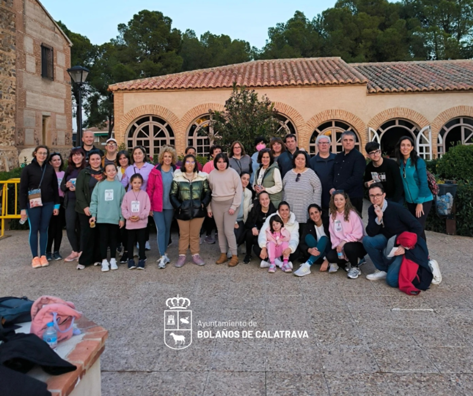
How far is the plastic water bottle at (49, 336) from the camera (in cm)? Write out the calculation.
Edge pixels: (52, 321), (52, 348)
Real size: about 14.9 cm
Apparent size = 348 - 321 = 27 px
Focal length: about 390 px
Distance = focal length * real size / apparent size = 390 * 14.9 / 27 = 215.2 cm
